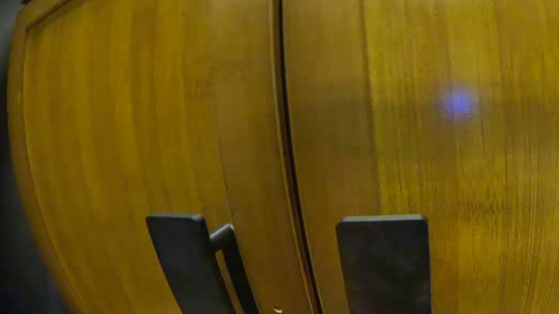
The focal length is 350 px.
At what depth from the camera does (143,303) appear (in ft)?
0.75

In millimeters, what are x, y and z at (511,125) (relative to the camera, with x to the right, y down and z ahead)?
(99, -17, 123)

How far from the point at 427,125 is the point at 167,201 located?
0.15 meters

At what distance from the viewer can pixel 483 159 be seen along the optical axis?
13.1cm

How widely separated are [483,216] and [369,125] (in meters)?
0.07

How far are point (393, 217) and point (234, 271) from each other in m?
0.10

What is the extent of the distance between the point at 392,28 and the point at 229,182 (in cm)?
11.1

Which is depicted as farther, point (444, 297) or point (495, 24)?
point (444, 297)

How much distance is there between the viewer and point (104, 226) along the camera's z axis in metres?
0.22

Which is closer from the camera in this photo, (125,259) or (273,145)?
(273,145)

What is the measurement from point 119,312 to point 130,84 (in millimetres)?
208

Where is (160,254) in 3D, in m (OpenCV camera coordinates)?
(-0.059, 0.049, 0.150)

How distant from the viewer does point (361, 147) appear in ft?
0.49

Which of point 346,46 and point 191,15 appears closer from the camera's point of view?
point 346,46

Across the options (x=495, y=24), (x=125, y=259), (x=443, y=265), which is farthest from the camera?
(x=125, y=259)

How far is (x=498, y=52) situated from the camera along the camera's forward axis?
118 mm

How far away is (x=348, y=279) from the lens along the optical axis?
11.6 centimetres

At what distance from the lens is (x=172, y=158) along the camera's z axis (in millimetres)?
186

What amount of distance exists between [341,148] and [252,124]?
0.142 feet

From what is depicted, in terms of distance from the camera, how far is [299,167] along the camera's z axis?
0.16m

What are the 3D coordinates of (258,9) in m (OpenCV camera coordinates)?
(-0.014, -0.077, 0.148)

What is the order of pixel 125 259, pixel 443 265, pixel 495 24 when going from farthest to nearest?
pixel 125 259, pixel 443 265, pixel 495 24

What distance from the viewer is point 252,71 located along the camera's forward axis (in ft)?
0.51
